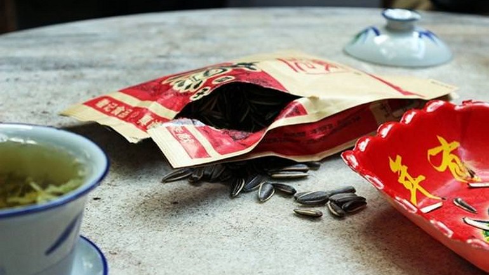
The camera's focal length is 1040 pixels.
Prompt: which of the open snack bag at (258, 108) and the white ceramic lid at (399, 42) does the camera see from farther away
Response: white ceramic lid

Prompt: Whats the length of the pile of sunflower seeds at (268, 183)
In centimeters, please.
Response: 10.3

